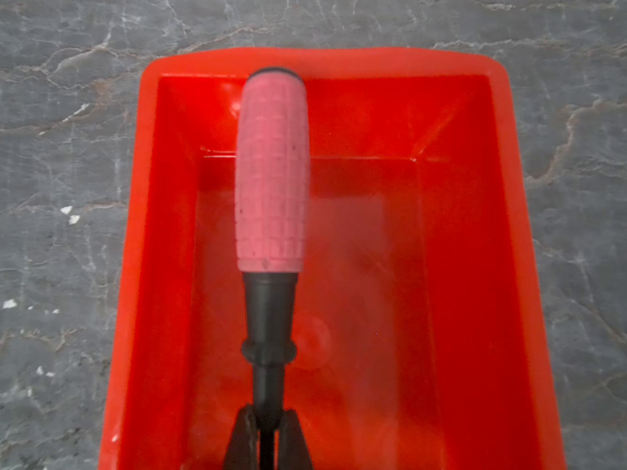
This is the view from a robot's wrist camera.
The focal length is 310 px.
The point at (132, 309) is 62 millimetres above the countertop.
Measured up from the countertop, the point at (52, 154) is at 0 millimetres.
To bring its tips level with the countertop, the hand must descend 59 millimetres.
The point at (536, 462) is 62 millimetres above the countertop.
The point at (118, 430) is 62 millimetres above the countertop.
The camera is 161 millimetres above the countertop.
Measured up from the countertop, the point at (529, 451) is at 60 millimetres.
